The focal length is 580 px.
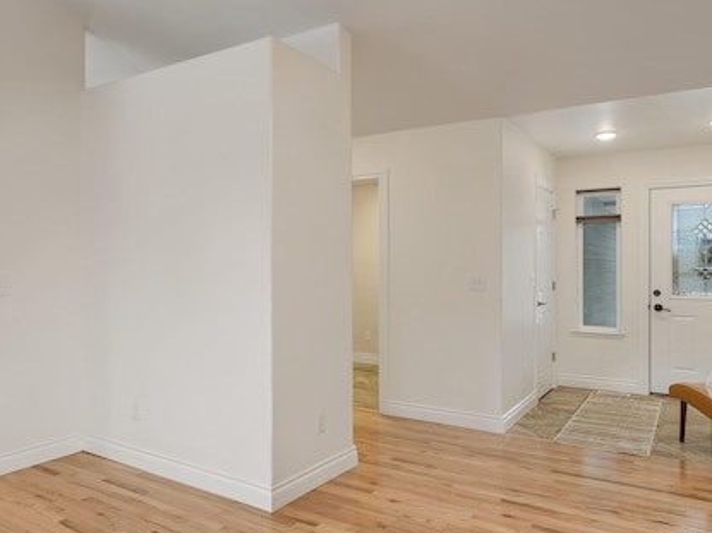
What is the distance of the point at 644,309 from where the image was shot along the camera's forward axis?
19.1ft

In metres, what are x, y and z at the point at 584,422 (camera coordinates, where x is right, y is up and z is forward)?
(1.83, -1.26, 4.70)

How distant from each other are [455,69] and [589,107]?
1.06 meters

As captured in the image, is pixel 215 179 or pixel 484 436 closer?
pixel 215 179

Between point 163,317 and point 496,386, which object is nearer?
point 163,317

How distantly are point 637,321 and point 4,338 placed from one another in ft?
18.0

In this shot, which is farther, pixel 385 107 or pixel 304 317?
pixel 385 107

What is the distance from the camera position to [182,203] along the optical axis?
3.22 metres

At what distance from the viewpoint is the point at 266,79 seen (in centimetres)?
290

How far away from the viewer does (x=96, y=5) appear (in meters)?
3.62

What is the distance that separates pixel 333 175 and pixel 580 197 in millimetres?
3676

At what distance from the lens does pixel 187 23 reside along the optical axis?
12.1ft

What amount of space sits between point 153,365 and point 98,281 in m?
0.72

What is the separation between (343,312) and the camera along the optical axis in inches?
136

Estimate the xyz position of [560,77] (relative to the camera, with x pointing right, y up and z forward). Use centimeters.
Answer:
(131, 121, 383)

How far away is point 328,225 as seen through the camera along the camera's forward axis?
3325mm

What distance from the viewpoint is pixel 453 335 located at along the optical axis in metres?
4.60

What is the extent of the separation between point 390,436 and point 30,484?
2.36 meters

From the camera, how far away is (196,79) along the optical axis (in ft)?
10.4

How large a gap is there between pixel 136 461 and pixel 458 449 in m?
2.10

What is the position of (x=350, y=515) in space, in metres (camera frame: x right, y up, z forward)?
(-0.03, -1.24, 2.84)
